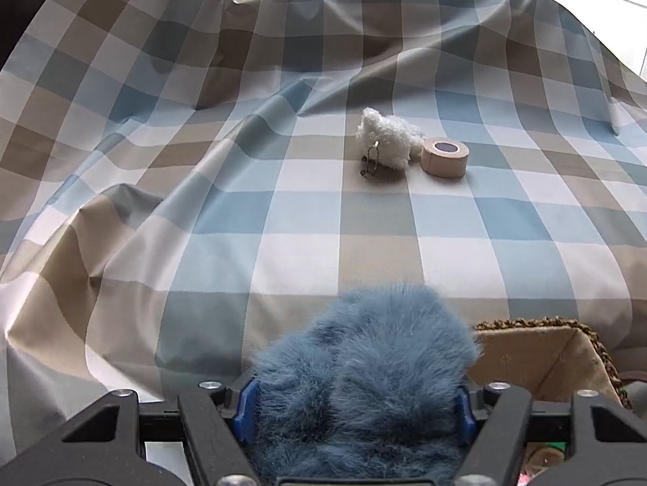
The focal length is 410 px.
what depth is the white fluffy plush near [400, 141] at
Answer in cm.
37.3 centimeters
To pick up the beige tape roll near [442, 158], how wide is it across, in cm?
4.6 centimeters
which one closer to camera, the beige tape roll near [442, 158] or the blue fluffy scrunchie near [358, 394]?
the blue fluffy scrunchie
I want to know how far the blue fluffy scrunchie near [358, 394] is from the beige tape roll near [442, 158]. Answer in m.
0.319 meters
